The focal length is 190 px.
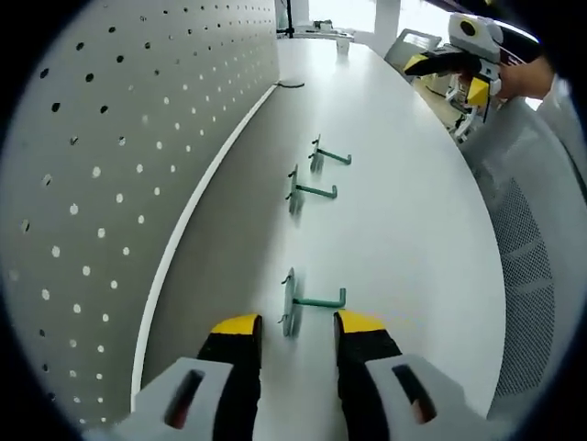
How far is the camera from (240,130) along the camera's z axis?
23.4 centimetres

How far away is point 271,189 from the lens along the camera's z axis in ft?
0.590

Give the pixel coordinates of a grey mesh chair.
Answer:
[537, 276]

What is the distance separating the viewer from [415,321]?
0.377ft

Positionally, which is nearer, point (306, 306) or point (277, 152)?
point (306, 306)

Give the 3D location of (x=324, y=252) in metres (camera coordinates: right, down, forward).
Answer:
(0.022, 0.021, 0.148)

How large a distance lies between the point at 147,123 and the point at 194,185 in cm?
8.5

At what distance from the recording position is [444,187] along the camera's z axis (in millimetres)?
182

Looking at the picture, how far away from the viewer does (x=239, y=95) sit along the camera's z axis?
8.13 inches

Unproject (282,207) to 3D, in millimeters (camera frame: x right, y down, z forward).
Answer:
(-12, -15, 170)

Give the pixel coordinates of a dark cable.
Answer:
(292, 86)

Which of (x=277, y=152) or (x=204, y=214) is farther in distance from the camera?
(x=277, y=152)

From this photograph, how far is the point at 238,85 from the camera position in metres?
0.196

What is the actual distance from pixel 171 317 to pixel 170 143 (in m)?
0.139

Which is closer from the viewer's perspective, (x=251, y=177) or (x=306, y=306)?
(x=306, y=306)

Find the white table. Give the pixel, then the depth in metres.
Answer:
(413, 231), 0.155 metres

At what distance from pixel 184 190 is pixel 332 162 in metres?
0.152

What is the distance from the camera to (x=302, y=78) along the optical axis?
358 mm

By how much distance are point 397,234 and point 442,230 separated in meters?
0.058

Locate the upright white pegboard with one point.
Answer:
[101, 184]

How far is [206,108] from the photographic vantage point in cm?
15.4
